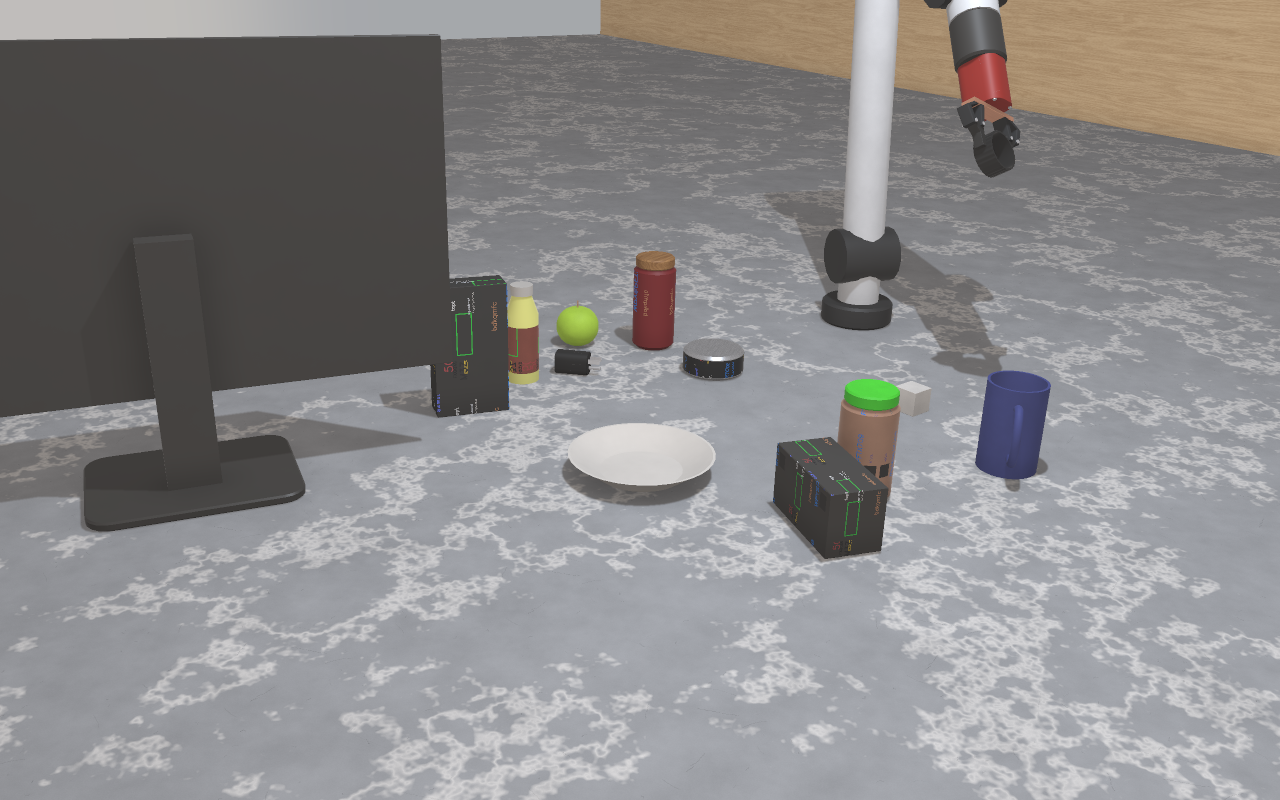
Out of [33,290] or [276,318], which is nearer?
[33,290]

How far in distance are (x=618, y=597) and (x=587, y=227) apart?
55.35 inches

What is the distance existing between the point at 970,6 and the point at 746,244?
0.856m

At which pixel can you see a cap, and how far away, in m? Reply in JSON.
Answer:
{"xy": [995, 155], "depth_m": 1.453}

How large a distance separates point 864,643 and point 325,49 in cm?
78.0

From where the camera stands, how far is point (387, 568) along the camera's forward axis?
114.3 cm

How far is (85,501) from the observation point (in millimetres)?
1233

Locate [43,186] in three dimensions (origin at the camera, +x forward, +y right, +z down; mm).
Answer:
(1130, -570, -204)

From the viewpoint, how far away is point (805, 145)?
3.338 metres

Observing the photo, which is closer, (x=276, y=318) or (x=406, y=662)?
(x=406, y=662)

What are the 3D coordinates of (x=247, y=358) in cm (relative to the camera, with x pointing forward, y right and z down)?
(126.9, -42.1, -4.5)

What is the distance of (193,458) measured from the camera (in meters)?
1.257

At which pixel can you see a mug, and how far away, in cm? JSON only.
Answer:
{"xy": [1012, 424], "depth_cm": 133.9}

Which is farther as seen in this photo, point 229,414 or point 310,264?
point 229,414

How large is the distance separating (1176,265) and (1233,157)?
1.342m

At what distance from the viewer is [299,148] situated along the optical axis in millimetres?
1213

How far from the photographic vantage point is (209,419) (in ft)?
4.099

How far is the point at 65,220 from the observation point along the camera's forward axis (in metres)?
1.149

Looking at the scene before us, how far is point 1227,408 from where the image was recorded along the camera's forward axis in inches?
62.31
